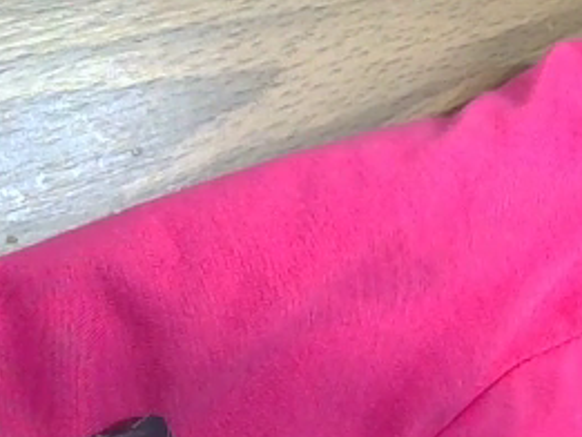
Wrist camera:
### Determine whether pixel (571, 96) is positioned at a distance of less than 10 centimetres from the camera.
no

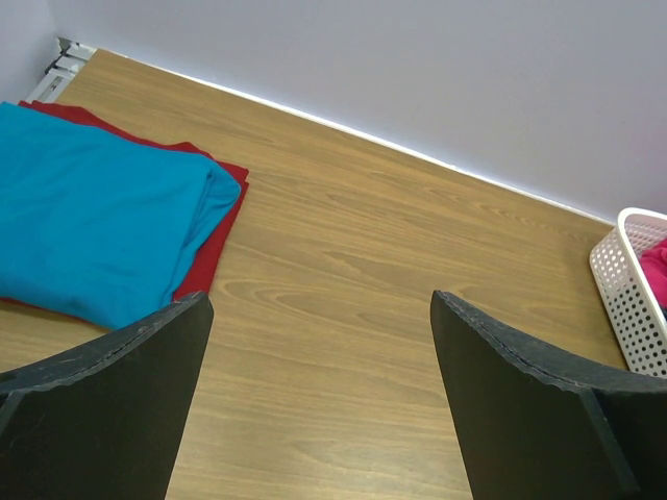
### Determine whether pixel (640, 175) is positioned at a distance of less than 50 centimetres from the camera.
no

